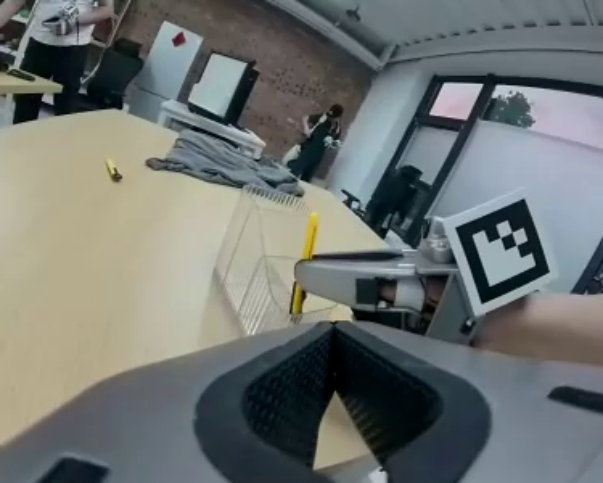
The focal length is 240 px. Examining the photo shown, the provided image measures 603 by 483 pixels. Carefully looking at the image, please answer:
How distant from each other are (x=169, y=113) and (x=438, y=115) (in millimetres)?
3166

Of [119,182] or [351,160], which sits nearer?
[119,182]

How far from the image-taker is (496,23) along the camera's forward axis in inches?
54.49

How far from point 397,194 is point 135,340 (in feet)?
7.795

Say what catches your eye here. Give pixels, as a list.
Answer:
- knife (311,232)

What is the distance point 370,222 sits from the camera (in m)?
2.367

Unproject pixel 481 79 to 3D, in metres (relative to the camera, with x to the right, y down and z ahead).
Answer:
(2.174, -1.938, 2.069)

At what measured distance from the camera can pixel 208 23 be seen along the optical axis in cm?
260.0

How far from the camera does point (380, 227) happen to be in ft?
7.939

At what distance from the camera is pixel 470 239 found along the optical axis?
125mm

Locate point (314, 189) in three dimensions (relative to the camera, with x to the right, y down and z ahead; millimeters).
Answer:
(55, -230, 1053)

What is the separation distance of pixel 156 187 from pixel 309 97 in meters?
3.875

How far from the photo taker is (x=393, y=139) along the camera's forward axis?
3.100 metres

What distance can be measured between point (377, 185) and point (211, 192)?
3.290 meters

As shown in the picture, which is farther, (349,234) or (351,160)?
(351,160)

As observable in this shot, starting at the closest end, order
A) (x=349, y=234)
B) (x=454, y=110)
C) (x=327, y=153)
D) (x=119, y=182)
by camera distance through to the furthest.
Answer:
(x=119, y=182) → (x=349, y=234) → (x=454, y=110) → (x=327, y=153)

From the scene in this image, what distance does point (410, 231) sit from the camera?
2.724 m

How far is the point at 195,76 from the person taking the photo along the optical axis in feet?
9.728
